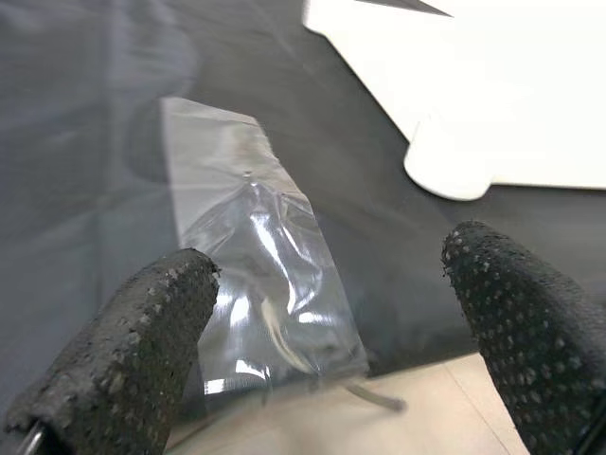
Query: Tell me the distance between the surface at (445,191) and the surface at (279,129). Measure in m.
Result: about 0.119 m
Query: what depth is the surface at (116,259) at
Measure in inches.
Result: about 6.5 in
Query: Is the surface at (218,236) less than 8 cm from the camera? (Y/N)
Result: N
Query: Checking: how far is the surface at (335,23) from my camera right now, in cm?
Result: about 41.3 cm
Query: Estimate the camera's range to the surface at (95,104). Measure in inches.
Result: about 9.7 in
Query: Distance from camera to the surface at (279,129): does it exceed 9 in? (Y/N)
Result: Y
